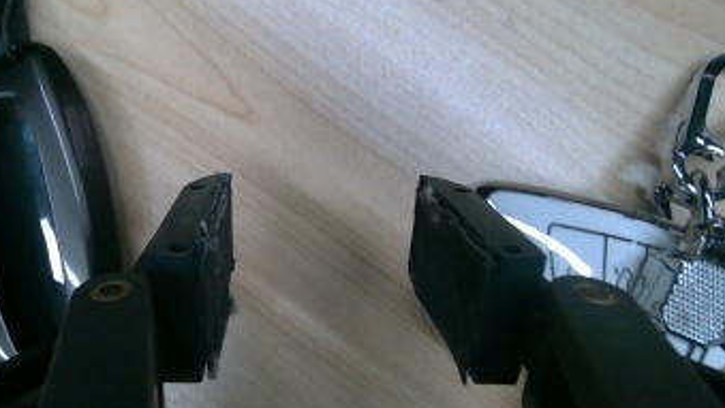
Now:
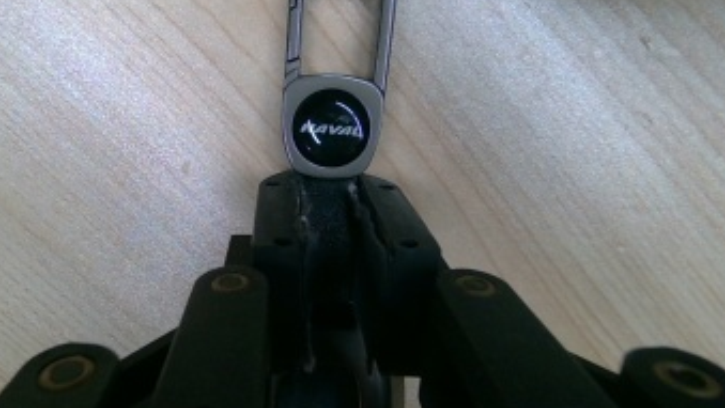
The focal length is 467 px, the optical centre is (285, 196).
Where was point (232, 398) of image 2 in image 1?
on the gripper
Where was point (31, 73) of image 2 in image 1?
out of view
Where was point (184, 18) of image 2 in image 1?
out of view
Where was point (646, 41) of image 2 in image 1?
out of view
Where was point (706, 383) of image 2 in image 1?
on the gripper
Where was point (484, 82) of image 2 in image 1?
out of view
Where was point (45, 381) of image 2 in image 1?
on the gripper
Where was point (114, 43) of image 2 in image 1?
out of view
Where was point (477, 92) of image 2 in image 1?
out of view
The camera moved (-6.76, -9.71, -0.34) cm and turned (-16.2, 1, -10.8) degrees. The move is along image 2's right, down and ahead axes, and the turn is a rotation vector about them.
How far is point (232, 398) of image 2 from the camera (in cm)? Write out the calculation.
Match in image 1: it moves with the camera, so can't triangulate
Estimated depth ≈ 5.1 cm
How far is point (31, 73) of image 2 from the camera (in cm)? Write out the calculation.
Match in image 1: out of view, so can't triangulate
Estimated depth ≈ 10.1 cm
